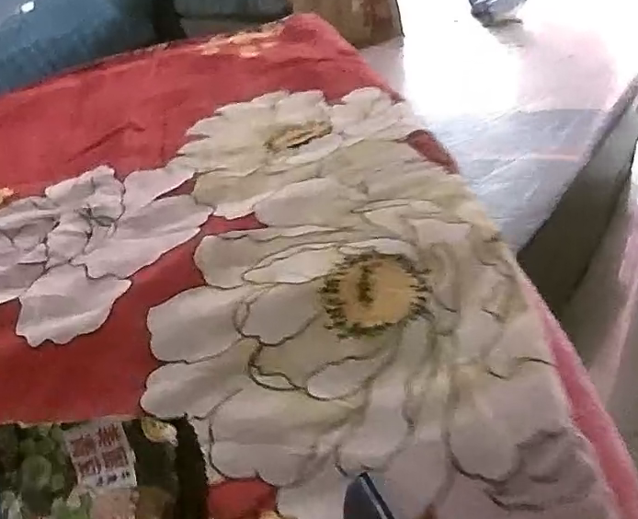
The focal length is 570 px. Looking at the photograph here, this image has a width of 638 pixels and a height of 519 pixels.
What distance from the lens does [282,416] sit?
0.18 m

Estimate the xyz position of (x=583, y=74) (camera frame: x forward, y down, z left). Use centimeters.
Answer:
(80.4, -29.9, -43.5)

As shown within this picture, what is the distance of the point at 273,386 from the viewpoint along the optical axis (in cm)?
19.3

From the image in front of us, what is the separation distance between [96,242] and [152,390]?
0.10 meters

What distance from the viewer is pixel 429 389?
182 millimetres

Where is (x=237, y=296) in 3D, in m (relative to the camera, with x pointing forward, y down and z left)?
(0.225, 0.015, 0.032)

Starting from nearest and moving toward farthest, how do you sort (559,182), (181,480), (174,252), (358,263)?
(181,480) → (358,263) → (174,252) → (559,182)

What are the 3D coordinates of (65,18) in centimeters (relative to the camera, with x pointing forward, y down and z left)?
(175.0, -89.2, 82.9)

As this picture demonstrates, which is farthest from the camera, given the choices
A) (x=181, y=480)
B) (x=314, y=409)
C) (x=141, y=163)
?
(x=141, y=163)

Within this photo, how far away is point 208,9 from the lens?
5.750 ft

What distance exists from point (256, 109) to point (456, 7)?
908mm

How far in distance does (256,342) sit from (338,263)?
0.05 metres

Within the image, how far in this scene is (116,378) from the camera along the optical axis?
202 mm

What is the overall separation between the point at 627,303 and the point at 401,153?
0.93 meters

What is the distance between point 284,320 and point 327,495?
7.2 centimetres

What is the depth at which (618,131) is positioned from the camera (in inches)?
30.53

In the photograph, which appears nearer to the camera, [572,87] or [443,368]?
[443,368]

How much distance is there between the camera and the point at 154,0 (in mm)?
1889

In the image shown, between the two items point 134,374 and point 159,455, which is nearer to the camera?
point 159,455

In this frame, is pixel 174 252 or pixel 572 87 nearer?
pixel 174 252

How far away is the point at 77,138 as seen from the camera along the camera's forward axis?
39.2cm

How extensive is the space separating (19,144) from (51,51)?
1536 millimetres

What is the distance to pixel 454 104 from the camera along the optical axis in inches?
28.14
